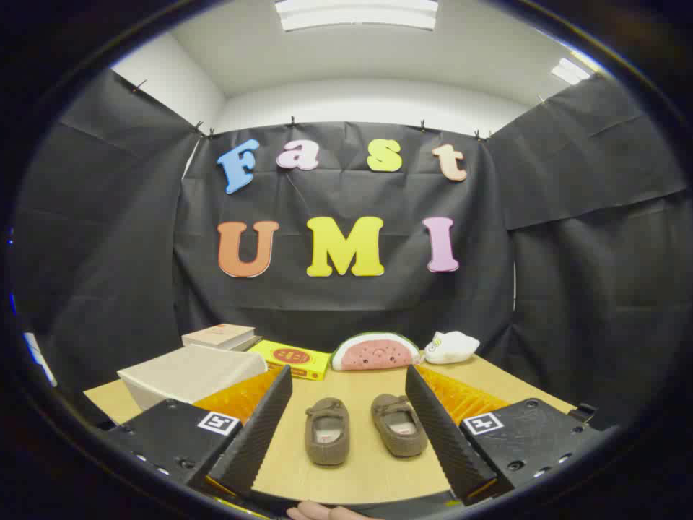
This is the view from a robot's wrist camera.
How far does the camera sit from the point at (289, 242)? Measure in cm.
~109.6 centimeters
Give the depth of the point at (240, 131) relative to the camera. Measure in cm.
~117.0 centimeters
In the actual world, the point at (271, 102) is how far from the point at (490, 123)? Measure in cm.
~161.6 centimeters
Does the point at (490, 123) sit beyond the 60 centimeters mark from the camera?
yes
